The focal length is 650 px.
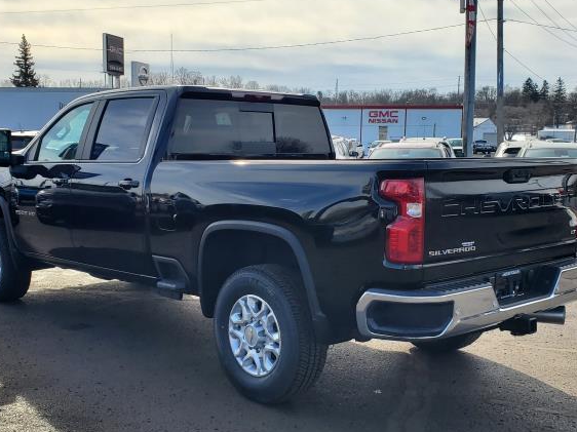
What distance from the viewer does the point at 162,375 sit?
486 cm

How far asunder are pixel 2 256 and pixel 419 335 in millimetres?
4815

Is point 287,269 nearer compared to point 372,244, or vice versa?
point 372,244

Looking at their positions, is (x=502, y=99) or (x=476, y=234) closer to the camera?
(x=476, y=234)

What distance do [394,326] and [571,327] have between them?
3.45 m

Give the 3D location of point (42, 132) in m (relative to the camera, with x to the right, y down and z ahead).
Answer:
(-2.35, -0.79, 6.21)

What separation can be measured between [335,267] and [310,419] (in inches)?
40.9

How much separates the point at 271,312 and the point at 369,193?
3.59 feet

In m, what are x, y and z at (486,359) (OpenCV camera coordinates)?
(1.60, 1.16, 5.27)

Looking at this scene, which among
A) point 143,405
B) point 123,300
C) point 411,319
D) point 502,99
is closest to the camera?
point 411,319

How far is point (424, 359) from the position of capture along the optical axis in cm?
524

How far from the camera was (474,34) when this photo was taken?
17.1 m

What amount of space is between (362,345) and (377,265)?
2.33m

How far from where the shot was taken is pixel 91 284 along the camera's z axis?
8.05 meters

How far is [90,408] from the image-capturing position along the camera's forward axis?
419 cm

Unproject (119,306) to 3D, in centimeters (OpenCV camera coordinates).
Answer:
(-181, 97, 698)

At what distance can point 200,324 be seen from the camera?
249 inches

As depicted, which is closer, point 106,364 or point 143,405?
point 143,405

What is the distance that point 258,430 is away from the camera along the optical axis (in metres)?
3.91

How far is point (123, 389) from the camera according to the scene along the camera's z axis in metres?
4.56

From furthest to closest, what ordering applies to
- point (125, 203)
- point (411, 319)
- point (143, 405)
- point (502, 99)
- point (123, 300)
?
point (502, 99) → point (123, 300) → point (125, 203) → point (143, 405) → point (411, 319)

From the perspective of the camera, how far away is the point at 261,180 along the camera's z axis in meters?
4.15

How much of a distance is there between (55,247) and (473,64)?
46.2 ft
